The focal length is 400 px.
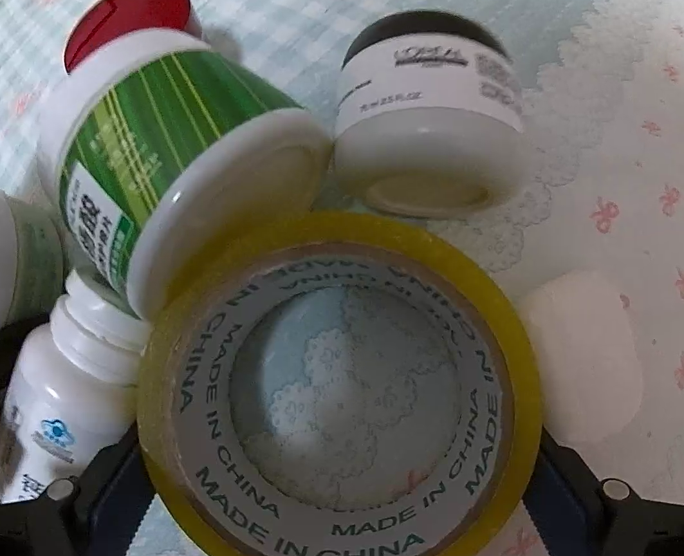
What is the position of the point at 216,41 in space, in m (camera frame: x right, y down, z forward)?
(-0.061, -0.118, 0.164)

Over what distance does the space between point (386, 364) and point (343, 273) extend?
0.046 metres

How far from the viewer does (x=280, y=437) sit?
0.444 ft

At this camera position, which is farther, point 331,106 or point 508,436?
point 331,106

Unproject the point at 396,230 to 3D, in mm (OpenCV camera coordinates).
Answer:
(13, -12, 96)

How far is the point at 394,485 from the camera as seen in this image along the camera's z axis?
13.1 centimetres

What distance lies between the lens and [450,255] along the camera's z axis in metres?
0.096

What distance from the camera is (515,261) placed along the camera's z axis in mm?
142

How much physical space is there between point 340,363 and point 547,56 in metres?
0.176

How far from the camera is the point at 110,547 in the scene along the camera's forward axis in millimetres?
64

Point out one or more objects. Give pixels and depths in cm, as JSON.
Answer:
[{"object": "yellow tape roll", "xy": [334, 378], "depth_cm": 13.9}]

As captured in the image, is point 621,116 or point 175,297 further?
point 621,116

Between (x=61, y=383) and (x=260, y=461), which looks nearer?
(x=61, y=383)

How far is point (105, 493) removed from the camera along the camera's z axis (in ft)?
0.227

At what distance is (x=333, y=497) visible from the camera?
5.16 inches

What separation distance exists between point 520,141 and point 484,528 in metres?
0.111

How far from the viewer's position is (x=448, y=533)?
87 mm
